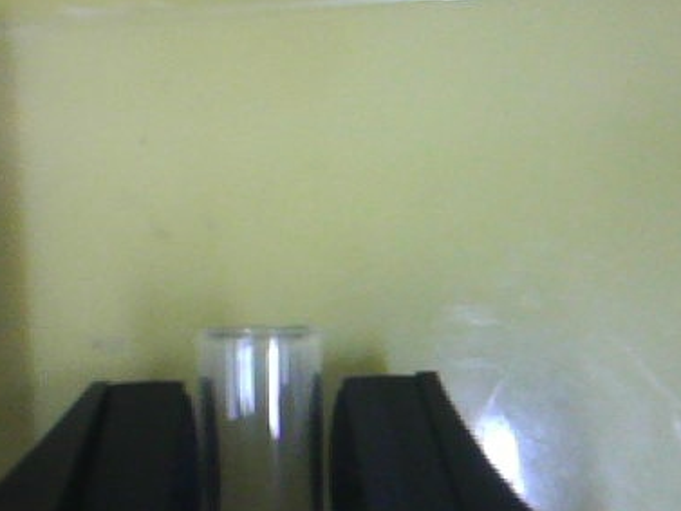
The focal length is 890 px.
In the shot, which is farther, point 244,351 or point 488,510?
point 244,351

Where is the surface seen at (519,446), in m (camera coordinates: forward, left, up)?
(0.146, -0.028, -0.030)

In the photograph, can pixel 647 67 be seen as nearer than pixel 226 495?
No

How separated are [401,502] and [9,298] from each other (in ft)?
0.261

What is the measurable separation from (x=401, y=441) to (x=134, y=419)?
0.030 m

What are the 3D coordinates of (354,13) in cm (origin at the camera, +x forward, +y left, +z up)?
(14.9, -0.2, 4.1)

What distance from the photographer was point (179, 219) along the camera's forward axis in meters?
0.143

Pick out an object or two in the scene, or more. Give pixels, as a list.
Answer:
- clear test tube (257,493)

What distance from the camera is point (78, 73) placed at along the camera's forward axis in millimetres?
142

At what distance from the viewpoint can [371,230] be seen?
0.147 meters

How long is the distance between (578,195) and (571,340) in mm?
24

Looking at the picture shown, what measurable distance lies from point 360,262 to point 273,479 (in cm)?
4.3

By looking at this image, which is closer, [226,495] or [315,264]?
[226,495]

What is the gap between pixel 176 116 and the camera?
0.474ft

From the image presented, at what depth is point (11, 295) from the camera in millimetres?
138

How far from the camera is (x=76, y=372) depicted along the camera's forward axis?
139mm

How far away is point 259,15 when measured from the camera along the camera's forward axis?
14.7cm

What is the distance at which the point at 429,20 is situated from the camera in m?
0.151
